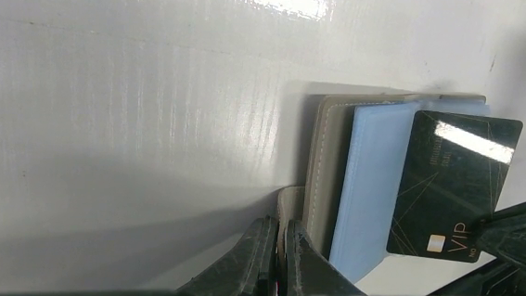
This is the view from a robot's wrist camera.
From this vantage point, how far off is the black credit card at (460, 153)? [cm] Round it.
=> 19
